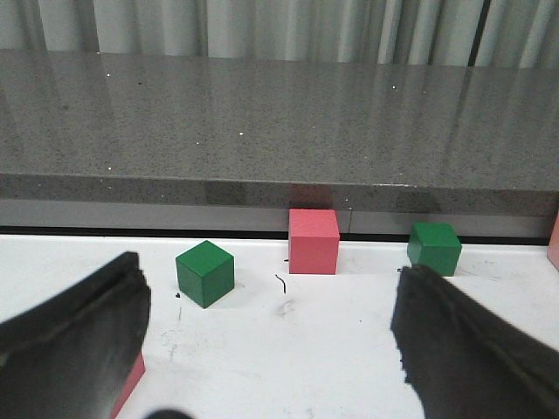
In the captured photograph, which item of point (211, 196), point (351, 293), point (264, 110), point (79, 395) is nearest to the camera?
point (79, 395)

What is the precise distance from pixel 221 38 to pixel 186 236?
24.91 inches

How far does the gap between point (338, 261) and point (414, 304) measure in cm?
46.8

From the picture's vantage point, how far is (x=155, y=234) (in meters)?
0.601

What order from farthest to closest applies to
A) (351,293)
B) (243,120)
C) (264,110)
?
(264,110), (243,120), (351,293)

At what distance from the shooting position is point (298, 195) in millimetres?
562

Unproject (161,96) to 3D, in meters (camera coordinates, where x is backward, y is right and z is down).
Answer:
(-0.815, -0.226, -0.178)

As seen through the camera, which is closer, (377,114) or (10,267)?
(10,267)

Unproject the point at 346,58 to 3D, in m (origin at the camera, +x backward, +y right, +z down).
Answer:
(-1.091, 0.168, -0.336)

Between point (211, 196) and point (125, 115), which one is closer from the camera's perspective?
point (211, 196)

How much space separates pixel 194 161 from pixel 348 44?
0.647 m

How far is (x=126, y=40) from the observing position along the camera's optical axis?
108.1 centimetres

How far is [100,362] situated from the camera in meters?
0.087

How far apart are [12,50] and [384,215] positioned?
1020 mm

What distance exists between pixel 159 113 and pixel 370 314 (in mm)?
486

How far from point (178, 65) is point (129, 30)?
185 mm

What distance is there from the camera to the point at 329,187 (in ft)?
1.818

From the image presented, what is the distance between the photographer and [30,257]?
0.551 metres

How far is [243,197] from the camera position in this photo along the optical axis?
566mm

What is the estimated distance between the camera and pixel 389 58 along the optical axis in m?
1.097

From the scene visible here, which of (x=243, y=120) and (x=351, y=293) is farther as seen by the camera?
(x=243, y=120)

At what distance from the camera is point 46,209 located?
579 mm

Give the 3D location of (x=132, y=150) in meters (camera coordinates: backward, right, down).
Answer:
(-0.612, -0.210, -0.056)
